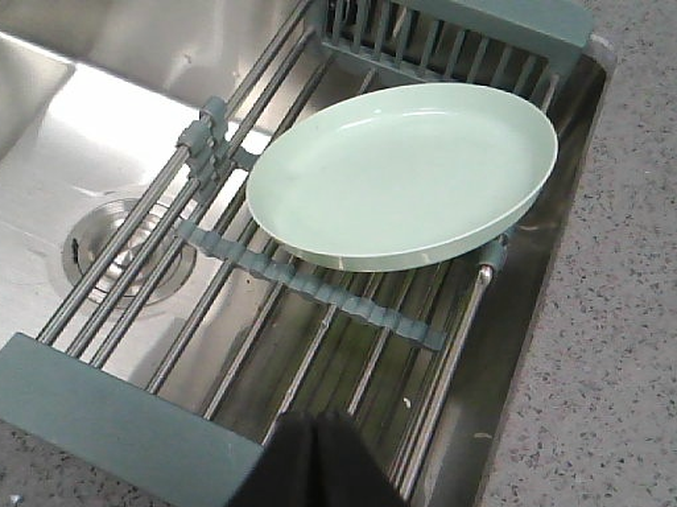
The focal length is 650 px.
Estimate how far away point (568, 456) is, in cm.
28.0
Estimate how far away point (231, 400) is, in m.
0.379
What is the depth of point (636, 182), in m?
0.364
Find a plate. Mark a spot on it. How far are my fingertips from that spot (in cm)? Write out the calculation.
Where the fingertips would meet: at (317, 459), depth ≈ 12.0 cm
Plate: at (404, 177), depth ≈ 41.2 cm
Ahead = object depth - fingertip depth = 41.2 - 12.0 = 29.2 cm
Right of the fingertips ≈ 5.5 cm
Down from the fingertips ≈ -10.5 cm
Distance = sqrt(ahead^2 + right^2 + down^2) = sqrt(29.2^2 + 5.5^2 + (-10.5)^2) = 31.5 cm
